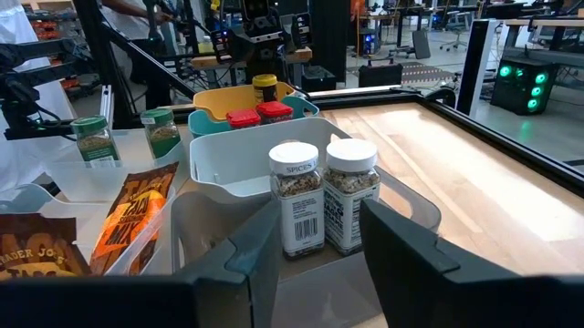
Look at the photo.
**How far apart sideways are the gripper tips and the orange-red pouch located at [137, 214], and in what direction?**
Left 6.3 inches.

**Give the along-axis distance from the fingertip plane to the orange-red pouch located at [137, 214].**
~6.0 inches.

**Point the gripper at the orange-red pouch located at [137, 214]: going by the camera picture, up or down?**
Down.

